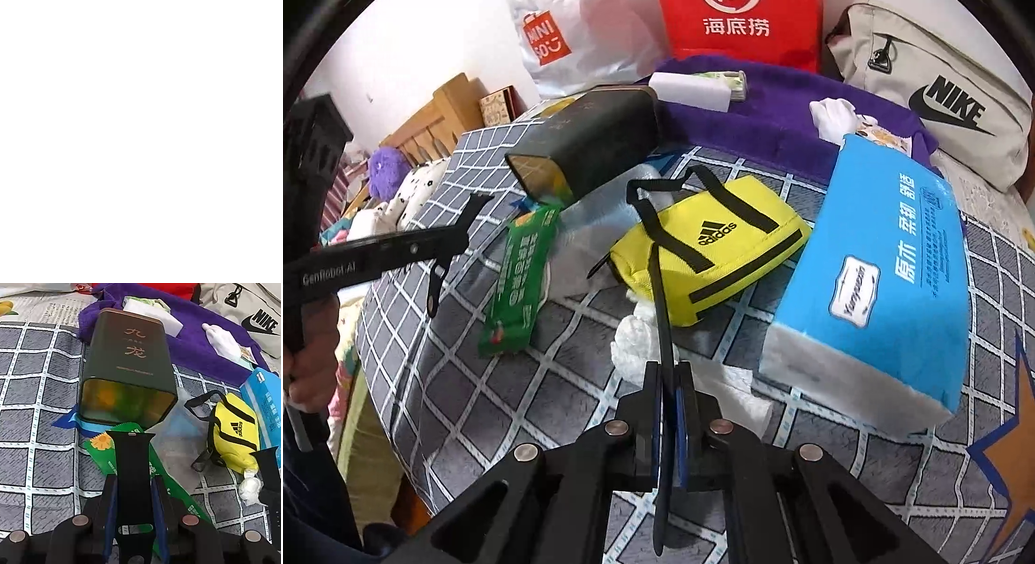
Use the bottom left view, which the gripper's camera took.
Q1. Any idea how wide the dark tin box at <127, 369> is?
[A] 77 millimeters
[B] 338 millimeters
[C] 161 millimeters
A1. [A] 77 millimeters

Q2. The Nike bag at <252, 309> or the dark tin box at <127, 369>: which one is nearer the camera?
[A] the Nike bag
[B] the dark tin box
A2. [B] the dark tin box

Q3. What is the direct line distance between the Nike bag at <252, 309> and the dark tin box at <127, 369>?
[A] 441 millimeters
[B] 279 millimeters
[C] 176 millimeters
A3. [A] 441 millimeters

